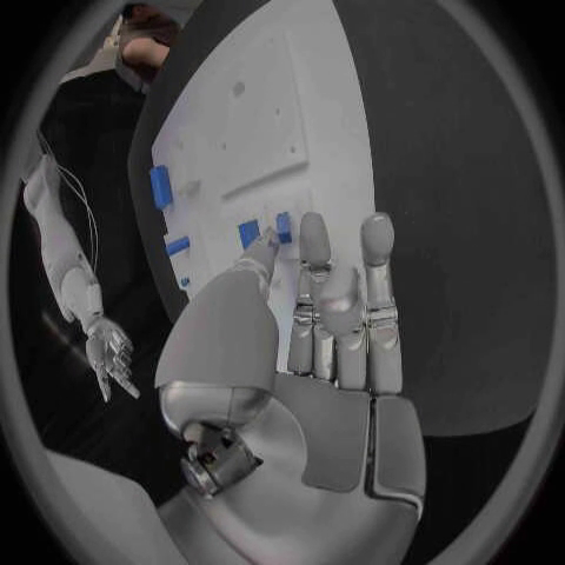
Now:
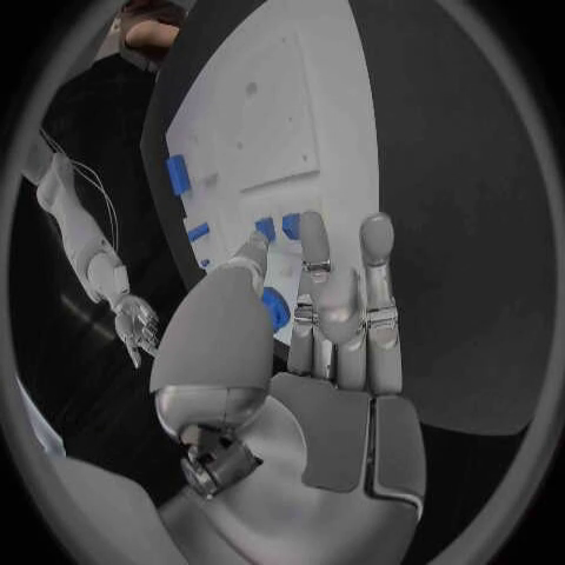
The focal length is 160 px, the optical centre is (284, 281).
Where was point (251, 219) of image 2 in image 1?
[234, 225]
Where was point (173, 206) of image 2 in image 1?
[155, 222]
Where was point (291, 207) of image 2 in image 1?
[278, 207]
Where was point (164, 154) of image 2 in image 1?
[148, 168]
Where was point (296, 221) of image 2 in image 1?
[283, 222]
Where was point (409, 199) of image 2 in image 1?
[403, 184]
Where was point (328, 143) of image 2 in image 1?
[317, 134]
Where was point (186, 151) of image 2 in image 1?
[171, 160]
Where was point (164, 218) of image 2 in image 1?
[146, 237]
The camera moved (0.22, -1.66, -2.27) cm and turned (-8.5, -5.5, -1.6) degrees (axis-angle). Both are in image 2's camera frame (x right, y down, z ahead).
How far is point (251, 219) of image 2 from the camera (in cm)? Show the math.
In image 1: (234, 225)
Lens distortion: too large to triangulate
Depth by eye ~ 20.3 cm
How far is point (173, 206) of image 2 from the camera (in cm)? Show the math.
In image 1: (155, 222)
Lens distortion: too large to triangulate
Depth by eye ~ 37.1 cm
